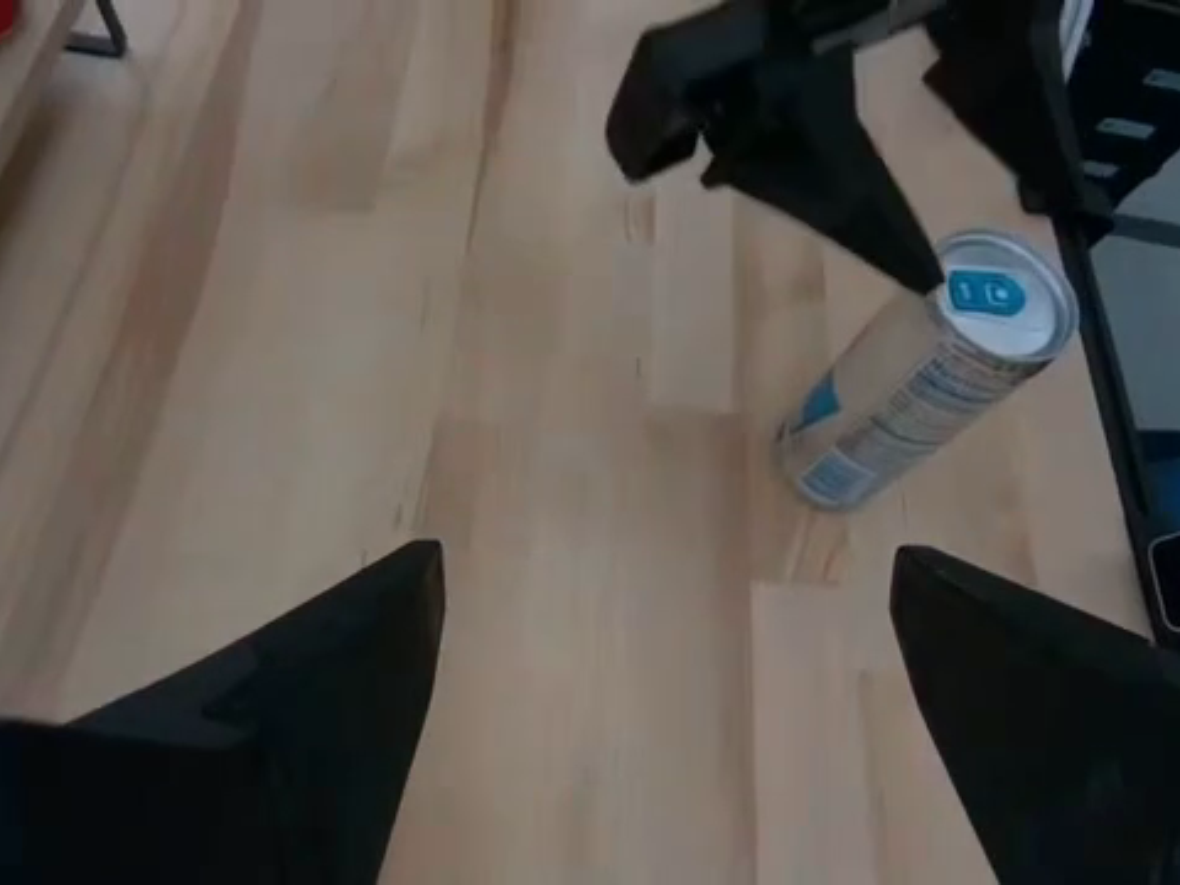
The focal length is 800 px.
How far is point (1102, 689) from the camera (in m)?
0.069
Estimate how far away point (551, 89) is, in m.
0.442
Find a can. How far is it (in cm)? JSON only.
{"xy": [952, 345], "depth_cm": 23.8}
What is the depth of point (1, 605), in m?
0.283
